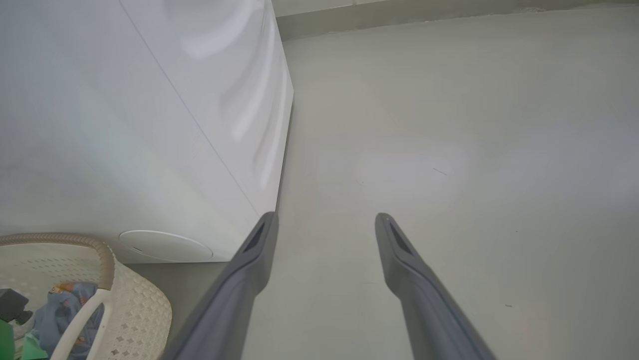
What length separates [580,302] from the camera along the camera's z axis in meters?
0.255

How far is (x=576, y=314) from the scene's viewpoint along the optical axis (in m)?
0.251

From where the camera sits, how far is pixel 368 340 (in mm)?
266

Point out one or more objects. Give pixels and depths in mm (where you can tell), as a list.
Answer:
- white washing machine (124,124)
- wall skirting (399,15)
- round white cover (165,244): 303 mm

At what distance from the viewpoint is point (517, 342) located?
0.252m
